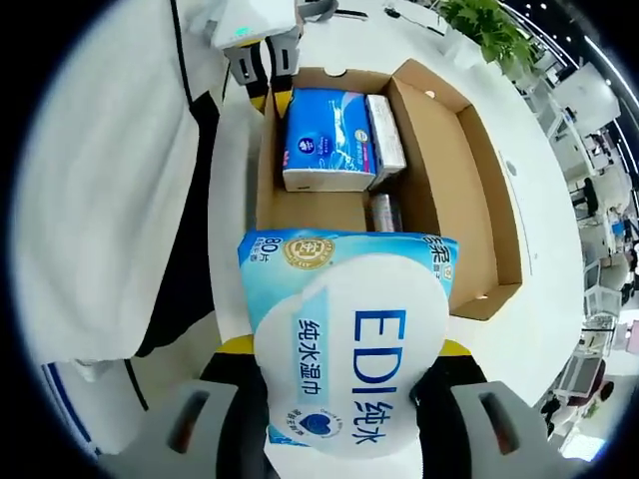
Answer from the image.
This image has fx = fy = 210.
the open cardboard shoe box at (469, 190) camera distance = 9.0 inches
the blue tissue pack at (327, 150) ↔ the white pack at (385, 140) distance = 2.7 inches
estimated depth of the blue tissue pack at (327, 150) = 8.0 inches
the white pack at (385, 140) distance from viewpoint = 8.3 inches
